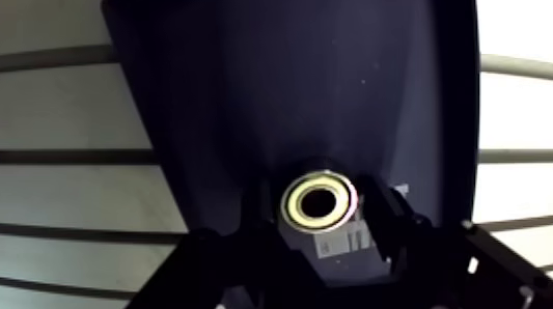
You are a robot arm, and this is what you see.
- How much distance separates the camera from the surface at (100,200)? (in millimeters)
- 187 millimeters
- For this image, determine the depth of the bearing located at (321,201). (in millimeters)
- 180 millimeters
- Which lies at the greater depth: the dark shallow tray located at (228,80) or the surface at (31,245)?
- the surface at (31,245)
